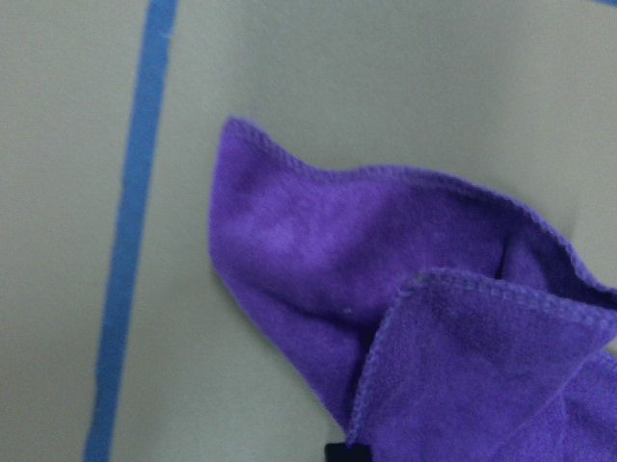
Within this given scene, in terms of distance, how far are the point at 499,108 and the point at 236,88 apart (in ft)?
0.33

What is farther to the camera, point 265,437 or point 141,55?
point 265,437

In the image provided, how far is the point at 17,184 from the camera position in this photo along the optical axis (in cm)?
15.8

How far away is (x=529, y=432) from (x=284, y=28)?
0.590 feet

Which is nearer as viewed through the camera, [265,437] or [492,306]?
[492,306]

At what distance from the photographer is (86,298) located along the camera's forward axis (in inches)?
6.52

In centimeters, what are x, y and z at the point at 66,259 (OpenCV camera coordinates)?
(-8.9, 1.1, 16.3)

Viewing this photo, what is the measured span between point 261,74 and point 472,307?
11.4cm

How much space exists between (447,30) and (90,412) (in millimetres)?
199

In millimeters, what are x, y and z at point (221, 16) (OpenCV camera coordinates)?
(-32, -76, 159)

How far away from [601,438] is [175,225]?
19.1 cm

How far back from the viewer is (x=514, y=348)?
0.16m

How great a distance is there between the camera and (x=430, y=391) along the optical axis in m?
0.17

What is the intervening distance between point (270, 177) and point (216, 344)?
0.223 ft

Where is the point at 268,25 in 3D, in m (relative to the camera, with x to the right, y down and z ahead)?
(-0.015, -0.074, 0.161)

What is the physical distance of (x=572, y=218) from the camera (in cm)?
18.2

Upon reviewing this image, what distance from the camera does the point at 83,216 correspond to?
0.16 metres

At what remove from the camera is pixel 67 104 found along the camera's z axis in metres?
0.16

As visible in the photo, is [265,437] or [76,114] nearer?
[76,114]

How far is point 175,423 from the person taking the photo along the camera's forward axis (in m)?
0.17

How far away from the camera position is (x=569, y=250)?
0.17m
